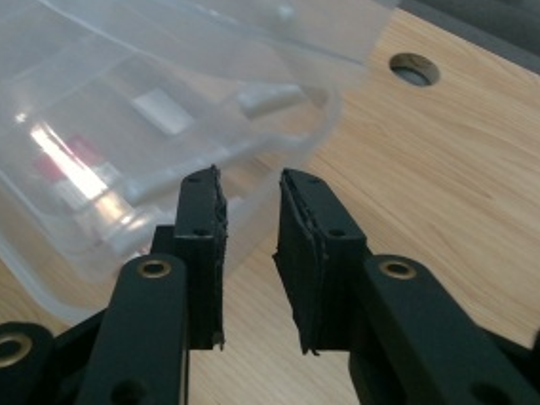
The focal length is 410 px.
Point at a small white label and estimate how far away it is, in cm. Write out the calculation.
Pixel: (160, 109)
Opposite edges: (151, 123), (173, 101)
Apparent size = √((173 - 151)² + (123 - 101)²) = 31 px
Actual size ≈ 2.7 cm
Depth = focal length × actual size / apparent size = 410 × 2.7 / 31 = 35.7 cm
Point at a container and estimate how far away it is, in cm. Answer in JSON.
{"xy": [124, 90], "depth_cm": 34.7}
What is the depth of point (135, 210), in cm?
28.8
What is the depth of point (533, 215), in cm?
31.2
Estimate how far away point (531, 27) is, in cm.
141.0
